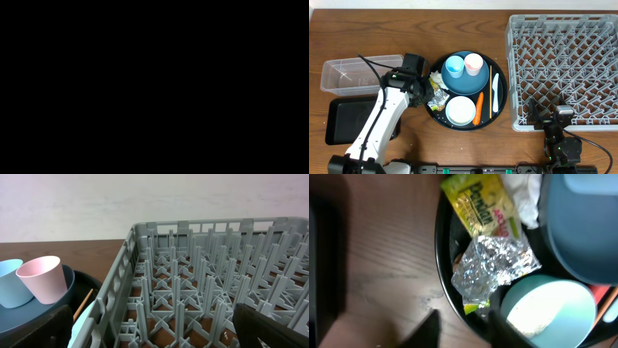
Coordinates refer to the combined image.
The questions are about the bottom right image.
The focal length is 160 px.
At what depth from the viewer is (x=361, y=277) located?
192 mm

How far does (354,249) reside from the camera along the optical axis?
7.10 inches

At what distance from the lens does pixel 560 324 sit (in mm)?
226

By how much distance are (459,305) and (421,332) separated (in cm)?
14.3

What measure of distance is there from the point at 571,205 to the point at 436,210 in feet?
0.538

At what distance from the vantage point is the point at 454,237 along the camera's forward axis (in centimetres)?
18.6

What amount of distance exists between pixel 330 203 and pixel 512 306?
226mm

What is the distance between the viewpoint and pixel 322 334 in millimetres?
174

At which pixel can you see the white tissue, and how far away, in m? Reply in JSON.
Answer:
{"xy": [524, 193], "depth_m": 0.155}

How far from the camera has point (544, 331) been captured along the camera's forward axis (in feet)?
0.772

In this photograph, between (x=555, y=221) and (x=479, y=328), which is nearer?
(x=555, y=221)

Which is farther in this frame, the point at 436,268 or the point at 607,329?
the point at 607,329

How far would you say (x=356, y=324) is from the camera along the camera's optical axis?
21.1 centimetres

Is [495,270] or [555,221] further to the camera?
[555,221]

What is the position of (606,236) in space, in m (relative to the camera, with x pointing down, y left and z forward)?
(-0.033, -0.191, 0.210)

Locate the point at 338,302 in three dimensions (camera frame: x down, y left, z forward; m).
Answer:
(0.053, 0.161, 0.198)

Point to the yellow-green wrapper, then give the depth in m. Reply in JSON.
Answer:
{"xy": [480, 205], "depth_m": 0.153}

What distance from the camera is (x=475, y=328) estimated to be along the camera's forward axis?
0.213 meters

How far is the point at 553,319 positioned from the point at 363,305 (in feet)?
0.886
